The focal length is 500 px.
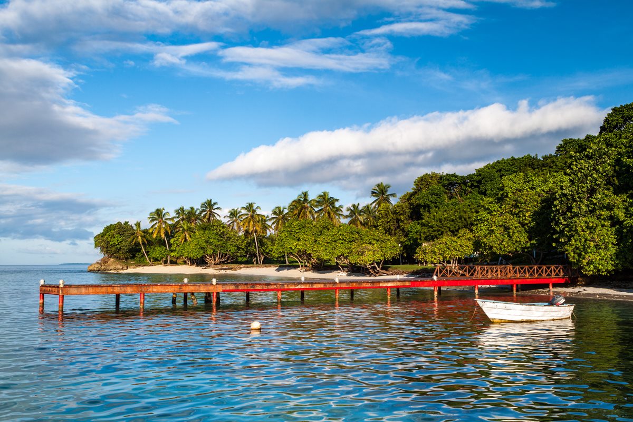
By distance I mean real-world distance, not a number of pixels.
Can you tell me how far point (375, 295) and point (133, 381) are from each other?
4446 centimetres

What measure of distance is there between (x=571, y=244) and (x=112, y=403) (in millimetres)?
48260

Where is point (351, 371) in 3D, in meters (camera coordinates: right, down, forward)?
(1.30, 5.96, 18.53)

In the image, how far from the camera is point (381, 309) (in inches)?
1677

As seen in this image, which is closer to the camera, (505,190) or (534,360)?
(534,360)

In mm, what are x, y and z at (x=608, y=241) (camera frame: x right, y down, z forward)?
(28411, 2946, 48500)

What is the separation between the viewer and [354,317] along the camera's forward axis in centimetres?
3722

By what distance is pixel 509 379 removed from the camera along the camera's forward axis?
17.4 meters

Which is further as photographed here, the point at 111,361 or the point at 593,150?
the point at 593,150

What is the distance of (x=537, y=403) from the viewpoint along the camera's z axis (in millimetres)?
14508

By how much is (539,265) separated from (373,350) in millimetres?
47179

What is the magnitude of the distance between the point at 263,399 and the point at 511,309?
75.1 ft

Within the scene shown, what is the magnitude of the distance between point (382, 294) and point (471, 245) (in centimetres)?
1681

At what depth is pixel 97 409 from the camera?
13906 mm

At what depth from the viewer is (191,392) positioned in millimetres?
15695

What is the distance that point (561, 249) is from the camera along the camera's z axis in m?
55.4

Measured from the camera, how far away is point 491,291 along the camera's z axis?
6153cm

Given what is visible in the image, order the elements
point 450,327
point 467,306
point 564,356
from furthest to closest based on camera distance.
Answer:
1. point 467,306
2. point 450,327
3. point 564,356

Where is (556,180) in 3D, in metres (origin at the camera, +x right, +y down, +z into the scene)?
(29.45, -3.73, 61.34)

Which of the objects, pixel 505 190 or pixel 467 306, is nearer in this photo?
pixel 467 306

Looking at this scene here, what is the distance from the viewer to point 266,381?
55.9ft

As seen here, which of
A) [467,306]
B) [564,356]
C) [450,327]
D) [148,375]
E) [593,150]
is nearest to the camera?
[148,375]

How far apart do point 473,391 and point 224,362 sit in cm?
981
